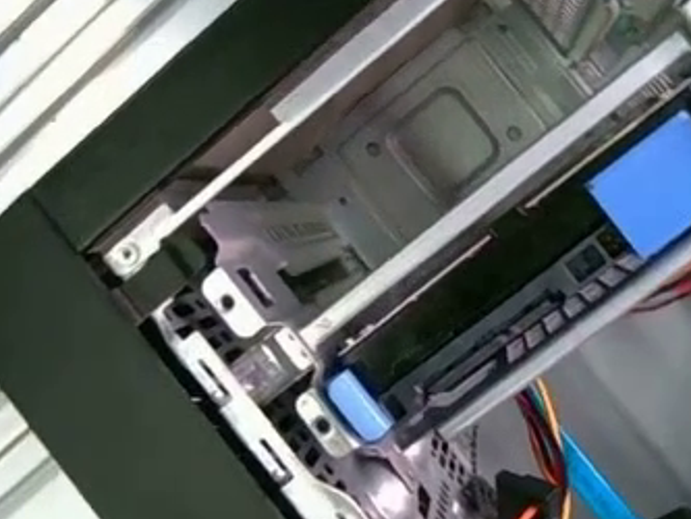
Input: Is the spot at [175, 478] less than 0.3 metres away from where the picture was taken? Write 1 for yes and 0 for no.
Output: 1
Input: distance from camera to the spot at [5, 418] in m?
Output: About 0.383 metres.
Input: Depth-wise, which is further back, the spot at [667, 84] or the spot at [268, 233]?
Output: The spot at [268, 233] is further away.
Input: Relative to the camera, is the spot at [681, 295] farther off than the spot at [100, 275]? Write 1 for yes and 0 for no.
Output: 1
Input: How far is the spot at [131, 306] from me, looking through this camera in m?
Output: Close to 0.184 metres.
